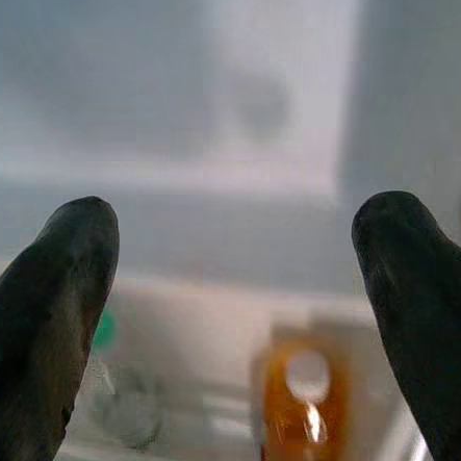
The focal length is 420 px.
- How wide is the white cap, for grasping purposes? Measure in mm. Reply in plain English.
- It measures about 28 mm.
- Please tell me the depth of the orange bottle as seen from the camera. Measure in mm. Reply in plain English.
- Roughly 260 mm from the viewpoint.
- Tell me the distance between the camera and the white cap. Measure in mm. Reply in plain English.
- It's 266 mm away.
